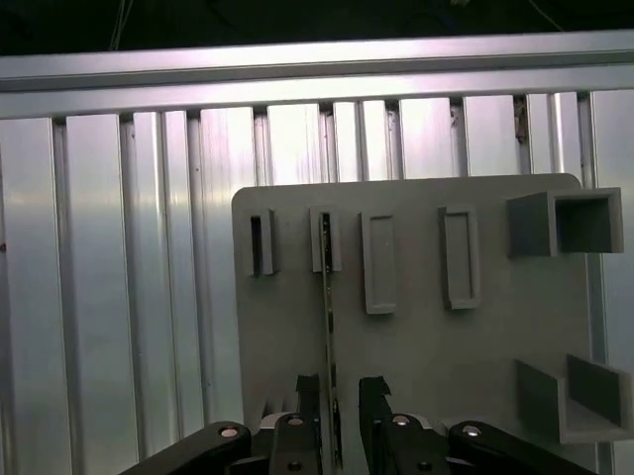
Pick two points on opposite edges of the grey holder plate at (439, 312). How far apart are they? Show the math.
Real size ≈ 20.5 cm
Opposite edges: (240, 330), (587, 320)
Size in the image = √((587 − 240)² + (330 − 320)²) = 347 px
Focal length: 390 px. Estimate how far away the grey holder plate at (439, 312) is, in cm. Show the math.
Distance = focal length × real size / size in the image = 390 × 20.5 / 347 = 23.0 cm
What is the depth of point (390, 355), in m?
0.227
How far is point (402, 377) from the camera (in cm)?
22.7
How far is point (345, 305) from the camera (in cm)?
22.6
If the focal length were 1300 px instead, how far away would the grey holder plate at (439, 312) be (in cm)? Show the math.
Distance = focal length × real size / size in the image = 1300 × 20.5 / 347 = 76.8 cm
